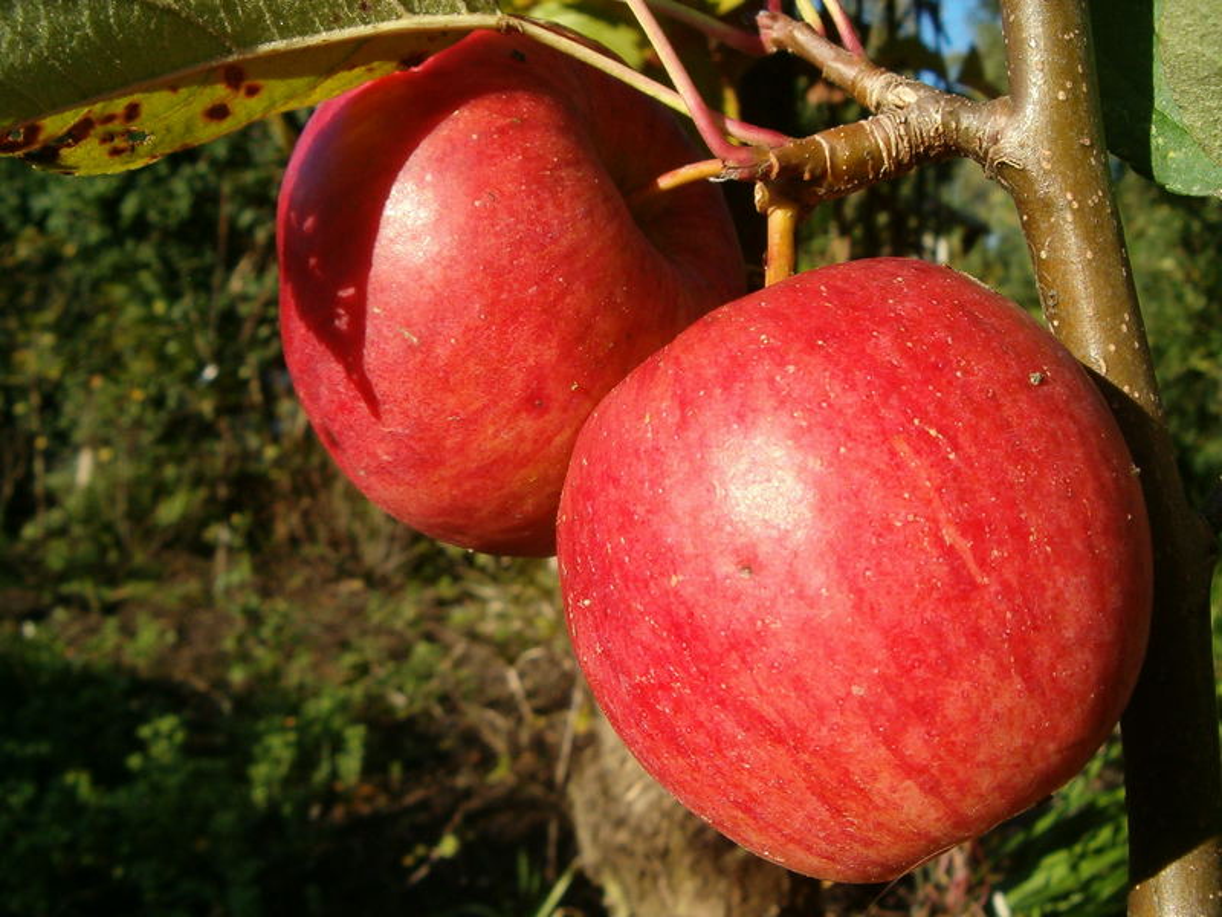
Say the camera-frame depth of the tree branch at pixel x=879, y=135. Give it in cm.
21.7
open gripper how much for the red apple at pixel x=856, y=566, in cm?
7.4
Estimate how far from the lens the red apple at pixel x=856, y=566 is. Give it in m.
0.199
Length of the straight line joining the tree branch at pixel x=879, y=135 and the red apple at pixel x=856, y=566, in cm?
5.7
